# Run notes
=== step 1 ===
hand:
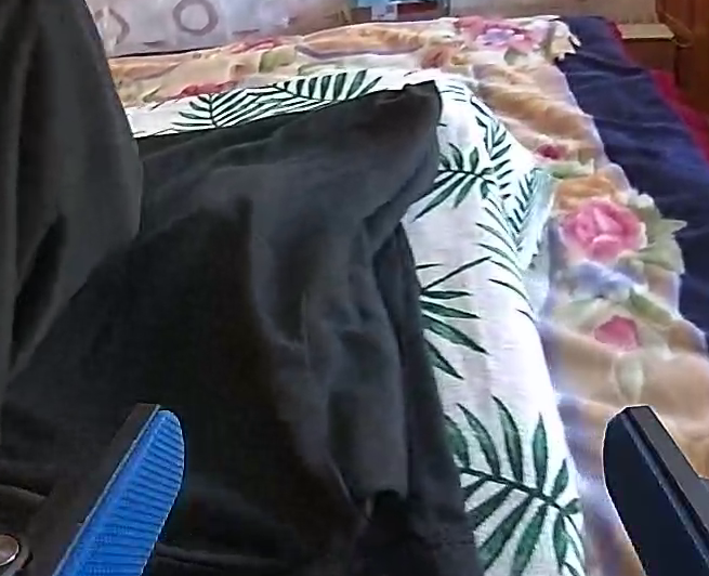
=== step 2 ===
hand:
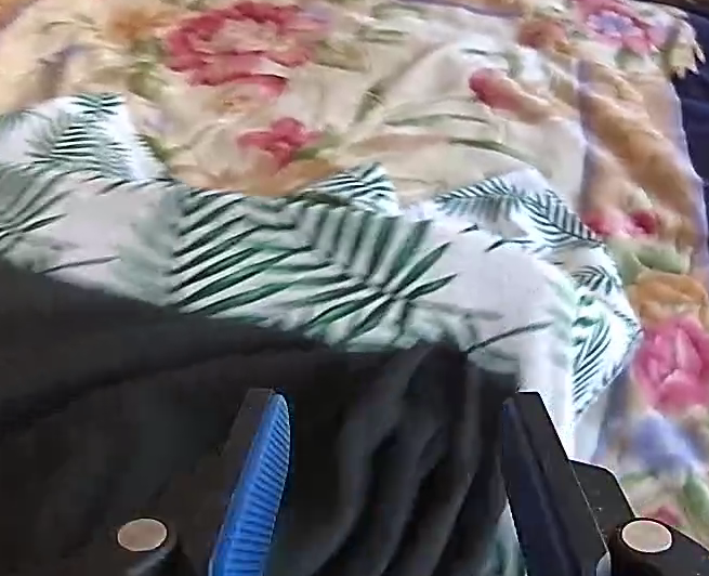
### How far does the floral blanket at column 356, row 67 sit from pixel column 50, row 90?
Approximately 43.4 centimetres.

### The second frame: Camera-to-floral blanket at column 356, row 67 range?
Approximately 91.9 centimetres.

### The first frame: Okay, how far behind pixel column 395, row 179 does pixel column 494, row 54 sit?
Approximately 90.6 centimetres.

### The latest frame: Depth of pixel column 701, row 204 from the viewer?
Approximately 74.3 centimetres.

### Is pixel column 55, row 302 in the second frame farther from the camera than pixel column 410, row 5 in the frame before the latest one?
No.

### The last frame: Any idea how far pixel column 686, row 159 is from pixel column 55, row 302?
Approximately 79.0 centimetres.

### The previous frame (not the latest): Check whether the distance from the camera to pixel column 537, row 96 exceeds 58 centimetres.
Yes.

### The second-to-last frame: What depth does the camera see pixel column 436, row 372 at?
Approximately 24.3 centimetres.

